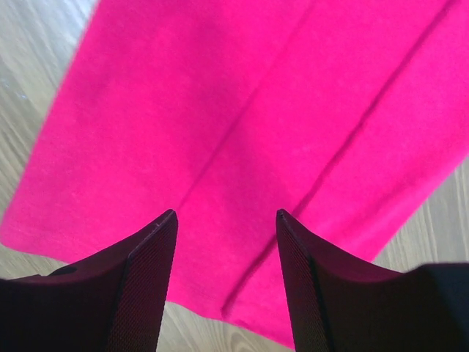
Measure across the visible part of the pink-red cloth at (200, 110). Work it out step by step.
Physical size ≈ 27.3 cm
Edges: (72, 65), (430, 192)
Size in pixels = √((430 - 72)² + (192 - 65)²) = 380 px
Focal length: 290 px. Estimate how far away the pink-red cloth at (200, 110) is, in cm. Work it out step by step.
Depth = focal length × physical size / size in pixels = 290 × 27.3 / 380 = 20.8 cm
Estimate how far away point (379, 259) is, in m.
0.247
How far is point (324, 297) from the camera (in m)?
0.067
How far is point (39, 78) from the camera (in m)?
0.183
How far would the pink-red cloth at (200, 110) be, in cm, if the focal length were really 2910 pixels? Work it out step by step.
Depth = focal length × physical size / size in pixels = 2910 × 27.3 / 380 = 209.1 cm
